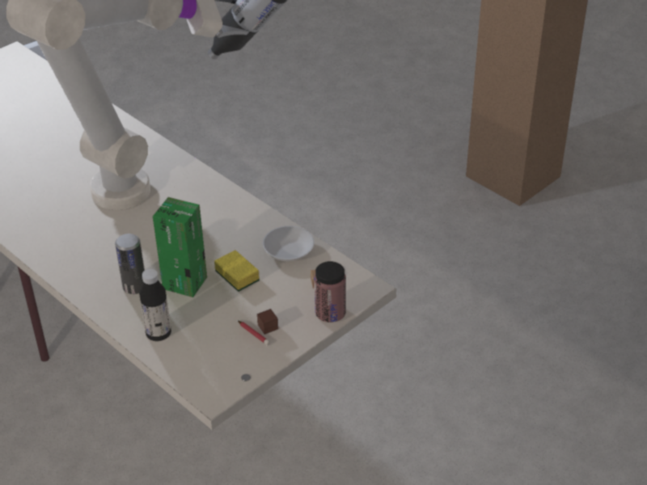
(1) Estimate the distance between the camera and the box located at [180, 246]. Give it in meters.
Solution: Around 2.37 meters.
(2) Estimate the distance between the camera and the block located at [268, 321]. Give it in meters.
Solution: Around 2.35 meters.
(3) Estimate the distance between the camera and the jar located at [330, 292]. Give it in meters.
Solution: Around 2.33 meters.
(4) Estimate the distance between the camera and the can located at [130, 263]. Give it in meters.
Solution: Around 2.40 meters.
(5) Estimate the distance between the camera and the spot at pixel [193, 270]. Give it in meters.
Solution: Around 2.42 meters.
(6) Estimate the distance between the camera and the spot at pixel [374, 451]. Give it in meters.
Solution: Around 3.32 meters.
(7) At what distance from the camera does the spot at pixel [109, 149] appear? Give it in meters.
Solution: Around 2.59 meters.
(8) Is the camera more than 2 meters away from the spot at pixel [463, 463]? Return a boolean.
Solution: True
